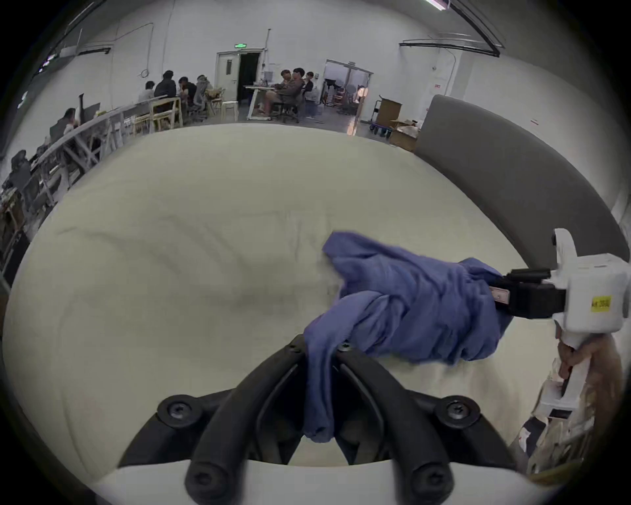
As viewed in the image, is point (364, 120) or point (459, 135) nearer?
point (459, 135)

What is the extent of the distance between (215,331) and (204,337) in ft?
0.048

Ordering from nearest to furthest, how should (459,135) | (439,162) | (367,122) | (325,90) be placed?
(459,135)
(439,162)
(325,90)
(367,122)

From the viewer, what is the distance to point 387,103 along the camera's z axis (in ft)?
12.473

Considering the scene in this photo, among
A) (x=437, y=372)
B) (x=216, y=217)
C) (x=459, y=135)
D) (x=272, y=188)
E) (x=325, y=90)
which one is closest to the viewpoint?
(x=437, y=372)

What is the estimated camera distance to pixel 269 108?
3140mm

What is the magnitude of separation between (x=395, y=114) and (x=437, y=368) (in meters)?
5.815

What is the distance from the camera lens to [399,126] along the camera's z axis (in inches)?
141.28

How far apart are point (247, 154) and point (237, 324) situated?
53.2 centimetres

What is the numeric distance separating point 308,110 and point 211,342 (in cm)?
590.0

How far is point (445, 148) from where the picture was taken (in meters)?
0.849

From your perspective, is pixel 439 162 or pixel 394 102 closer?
pixel 439 162

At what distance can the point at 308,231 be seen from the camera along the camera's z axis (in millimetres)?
315

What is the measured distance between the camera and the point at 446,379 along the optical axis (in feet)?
0.567

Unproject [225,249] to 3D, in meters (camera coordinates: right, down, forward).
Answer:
(-0.133, -0.005, 0.256)

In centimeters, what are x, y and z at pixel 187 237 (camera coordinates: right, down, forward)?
(-20.6, -2.5, 25.4)

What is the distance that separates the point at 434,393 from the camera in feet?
0.524

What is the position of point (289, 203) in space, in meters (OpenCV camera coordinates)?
(-0.052, -0.098, 0.360)

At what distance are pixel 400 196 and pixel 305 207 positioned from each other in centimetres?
31.0

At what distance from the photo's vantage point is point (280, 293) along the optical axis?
227 millimetres

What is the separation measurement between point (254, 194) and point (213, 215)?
3.93 inches

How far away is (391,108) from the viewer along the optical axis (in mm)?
3849

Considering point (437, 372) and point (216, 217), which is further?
point (216, 217)
